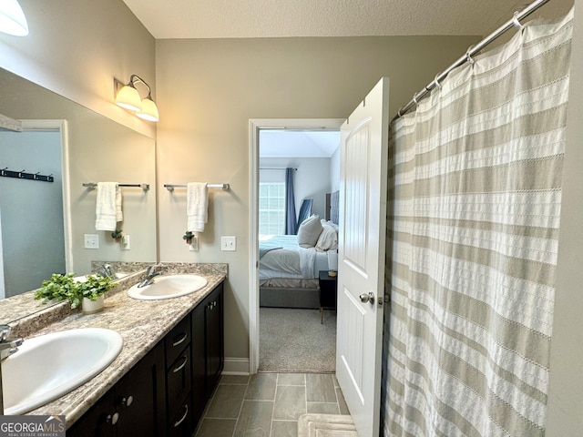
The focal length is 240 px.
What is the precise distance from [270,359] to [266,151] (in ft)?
15.9

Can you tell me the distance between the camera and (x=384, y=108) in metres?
1.17

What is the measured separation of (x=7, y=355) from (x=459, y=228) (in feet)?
5.33

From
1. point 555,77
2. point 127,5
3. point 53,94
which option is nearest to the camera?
point 555,77

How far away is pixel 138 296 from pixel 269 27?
80.2 inches

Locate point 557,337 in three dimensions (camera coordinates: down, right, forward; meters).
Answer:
(0.21, 0.48, 0.44)

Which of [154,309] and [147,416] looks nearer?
[147,416]

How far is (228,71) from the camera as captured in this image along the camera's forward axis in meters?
1.93

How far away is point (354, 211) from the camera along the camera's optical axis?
156 cm

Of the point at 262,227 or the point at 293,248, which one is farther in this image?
the point at 262,227

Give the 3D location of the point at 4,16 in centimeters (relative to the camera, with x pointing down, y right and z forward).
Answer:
(-73, -104, 88)

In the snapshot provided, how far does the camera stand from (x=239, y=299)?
2027 millimetres

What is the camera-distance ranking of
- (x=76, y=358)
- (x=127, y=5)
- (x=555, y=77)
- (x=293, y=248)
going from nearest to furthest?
(x=555, y=77), (x=76, y=358), (x=127, y=5), (x=293, y=248)

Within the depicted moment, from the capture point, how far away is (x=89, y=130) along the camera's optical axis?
4.61ft

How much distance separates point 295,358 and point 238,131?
206cm

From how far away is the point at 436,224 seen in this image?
984 mm

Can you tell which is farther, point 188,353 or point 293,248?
point 293,248

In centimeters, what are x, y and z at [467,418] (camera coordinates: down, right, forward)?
(68, 60, 83)

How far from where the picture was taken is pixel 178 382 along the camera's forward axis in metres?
1.27

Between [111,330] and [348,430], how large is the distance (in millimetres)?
1508

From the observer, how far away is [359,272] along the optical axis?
146cm

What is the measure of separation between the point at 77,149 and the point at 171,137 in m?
0.75

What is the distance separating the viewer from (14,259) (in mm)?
1038
